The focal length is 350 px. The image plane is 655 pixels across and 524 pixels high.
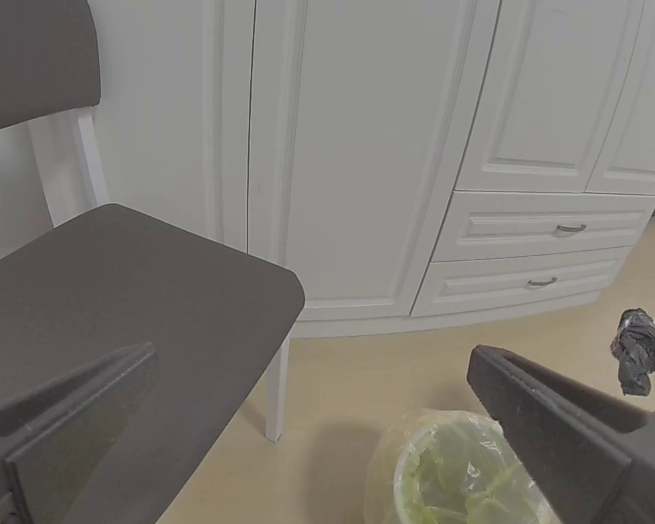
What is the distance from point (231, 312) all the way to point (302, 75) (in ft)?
1.170

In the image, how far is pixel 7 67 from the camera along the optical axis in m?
0.261

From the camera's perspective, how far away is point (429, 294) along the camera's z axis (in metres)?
0.853

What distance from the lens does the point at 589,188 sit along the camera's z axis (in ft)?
2.404

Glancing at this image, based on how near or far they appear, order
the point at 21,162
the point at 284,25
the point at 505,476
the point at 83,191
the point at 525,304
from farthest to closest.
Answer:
the point at 525,304, the point at 21,162, the point at 83,191, the point at 505,476, the point at 284,25

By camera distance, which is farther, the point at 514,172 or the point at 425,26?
the point at 514,172

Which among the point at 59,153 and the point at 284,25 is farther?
the point at 59,153

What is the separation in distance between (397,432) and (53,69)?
0.692 m

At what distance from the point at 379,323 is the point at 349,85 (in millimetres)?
609

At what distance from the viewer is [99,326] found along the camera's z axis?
323 millimetres

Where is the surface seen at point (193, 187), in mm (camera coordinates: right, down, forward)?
(-233, -124, 566)

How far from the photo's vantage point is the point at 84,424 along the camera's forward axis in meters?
0.063

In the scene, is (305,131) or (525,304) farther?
(525,304)

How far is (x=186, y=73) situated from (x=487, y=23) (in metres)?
0.497

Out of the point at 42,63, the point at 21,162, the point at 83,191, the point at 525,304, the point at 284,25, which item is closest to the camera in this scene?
the point at 42,63

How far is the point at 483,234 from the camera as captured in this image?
0.751 m

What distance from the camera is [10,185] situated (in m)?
0.601

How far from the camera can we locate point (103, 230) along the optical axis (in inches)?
17.33

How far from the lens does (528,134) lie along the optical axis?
0.605 metres

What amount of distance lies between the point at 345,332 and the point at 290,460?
349 mm

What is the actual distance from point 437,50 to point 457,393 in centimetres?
75.5

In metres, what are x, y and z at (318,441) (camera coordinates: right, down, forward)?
(-0.017, 0.372, 0.699)

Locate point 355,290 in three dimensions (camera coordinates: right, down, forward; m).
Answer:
(0.064, 0.067, 0.804)
